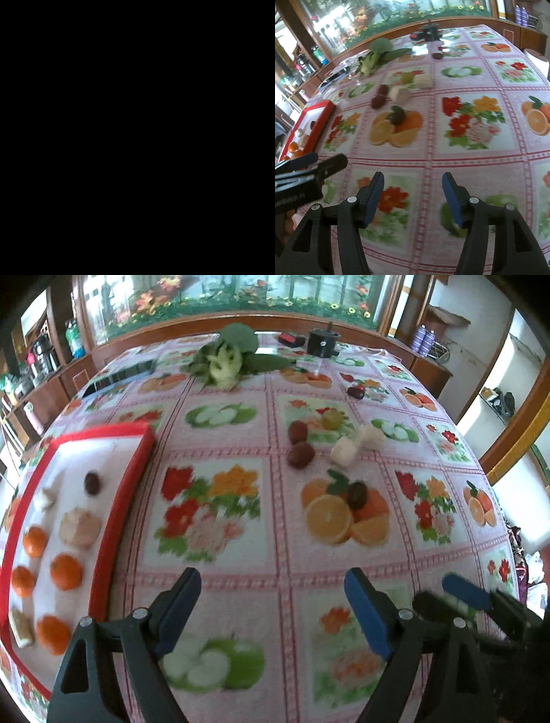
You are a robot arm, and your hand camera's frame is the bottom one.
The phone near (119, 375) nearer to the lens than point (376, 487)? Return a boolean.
False
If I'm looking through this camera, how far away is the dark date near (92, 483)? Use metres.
0.152 metres
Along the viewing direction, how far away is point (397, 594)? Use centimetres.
14.5 centimetres
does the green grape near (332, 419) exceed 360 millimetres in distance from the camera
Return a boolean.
False
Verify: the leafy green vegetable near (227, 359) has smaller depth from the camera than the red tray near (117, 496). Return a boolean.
False
